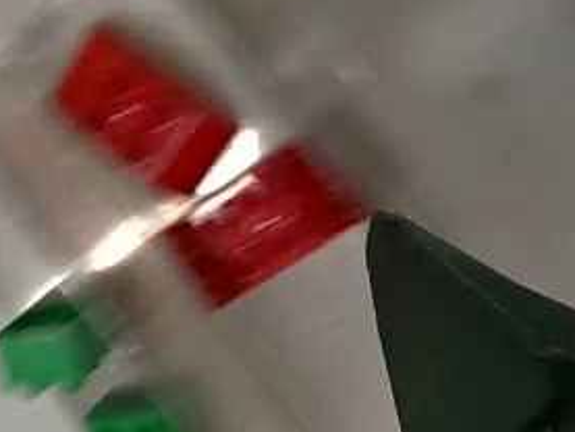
Q1. What's the z-distance of pixel (x=179, y=25) from the camera (centimeters)? Tell me briefly.
A1. Estimated at 26.6 cm.

Q2. Distance of pixel (x=549, y=362) from the lens (centimeters)? Tell me briefly.
A2. Estimated at 8.8 cm.

Q3. I wonder if pixel (x=426, y=356) is further away from the camera than pixel (x=420, y=71). Answer yes or no.
A3. No.

Q4. please estimate depth for pixel (x=162, y=9)
In centimeters, please. Tell me briefly.
A4. Maybe 26.6 cm.

Q5. What distance separates pixel (x=264, y=48) from the camera (centimeters)? Answer in a sentence.
A5. It's roughly 26.3 cm from the lens.

Q6. Distance of pixel (x=304, y=204) from the lens (centimeters)? Tell me briefly.
A6. About 25.1 cm from the camera.

Q7. Quick check: how far is pixel (x=426, y=356) from pixel (x=304, y=204) (centimeters)? Tell me briefly.
A7. Somewhere around 13.2 cm.

